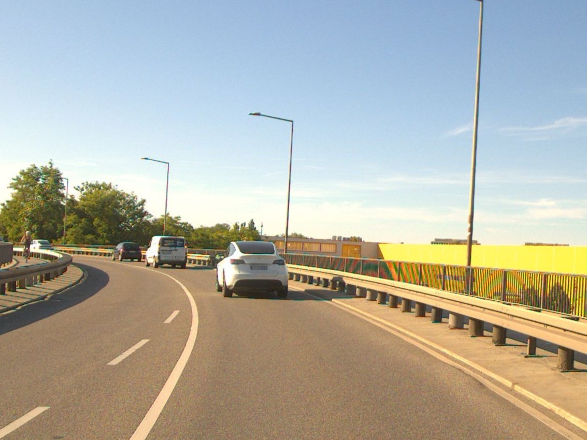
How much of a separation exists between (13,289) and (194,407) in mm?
17511

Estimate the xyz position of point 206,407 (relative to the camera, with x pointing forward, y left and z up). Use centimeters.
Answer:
(783, 81, -167)

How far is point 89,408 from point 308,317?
34.4 feet

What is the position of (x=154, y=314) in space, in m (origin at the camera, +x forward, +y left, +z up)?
(18.48, 3.04, -1.97)

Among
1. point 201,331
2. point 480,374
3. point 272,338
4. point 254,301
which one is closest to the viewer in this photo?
point 480,374

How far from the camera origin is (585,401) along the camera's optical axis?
7702 millimetres

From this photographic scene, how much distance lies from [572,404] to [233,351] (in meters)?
5.71

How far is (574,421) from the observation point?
717 cm

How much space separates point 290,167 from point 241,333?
35114 millimetres

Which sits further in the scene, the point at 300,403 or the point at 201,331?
the point at 201,331

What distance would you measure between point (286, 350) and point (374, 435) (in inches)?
223

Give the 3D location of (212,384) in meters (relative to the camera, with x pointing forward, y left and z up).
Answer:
(9.07, 0.88, -1.70)

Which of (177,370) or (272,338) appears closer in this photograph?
(177,370)

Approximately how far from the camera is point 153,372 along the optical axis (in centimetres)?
1005

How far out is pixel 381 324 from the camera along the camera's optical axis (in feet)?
53.7

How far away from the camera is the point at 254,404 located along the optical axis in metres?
8.00

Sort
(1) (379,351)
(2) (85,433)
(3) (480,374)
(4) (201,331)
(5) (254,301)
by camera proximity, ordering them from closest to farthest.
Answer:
(2) (85,433) < (3) (480,374) < (1) (379,351) < (4) (201,331) < (5) (254,301)

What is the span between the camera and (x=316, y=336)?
14017 mm

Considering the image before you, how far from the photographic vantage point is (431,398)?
8255mm

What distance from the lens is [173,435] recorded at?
668 centimetres

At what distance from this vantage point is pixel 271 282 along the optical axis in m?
23.9

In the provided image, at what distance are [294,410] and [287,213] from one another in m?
41.9

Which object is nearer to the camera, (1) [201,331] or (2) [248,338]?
(2) [248,338]
